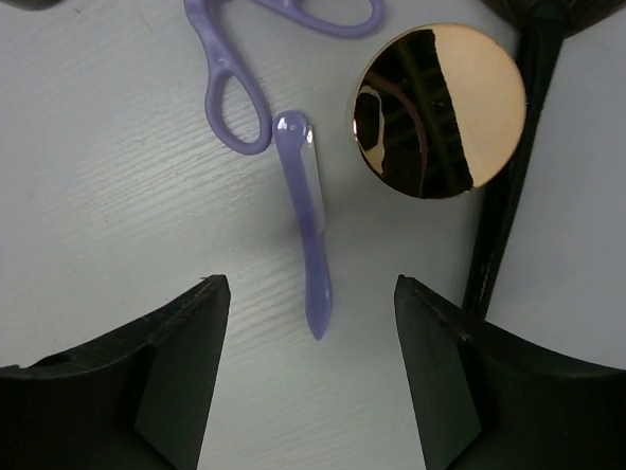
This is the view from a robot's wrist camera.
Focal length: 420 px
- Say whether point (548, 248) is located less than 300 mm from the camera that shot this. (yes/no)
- yes
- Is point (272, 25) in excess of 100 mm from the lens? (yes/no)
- yes
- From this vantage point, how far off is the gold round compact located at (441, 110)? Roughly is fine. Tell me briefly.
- The gold round compact located at (441, 110) sits about 140 mm away.
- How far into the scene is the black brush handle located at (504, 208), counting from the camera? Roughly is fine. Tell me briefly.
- Approximately 180 mm.
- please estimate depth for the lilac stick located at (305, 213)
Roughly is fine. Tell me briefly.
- Looks like 192 mm.
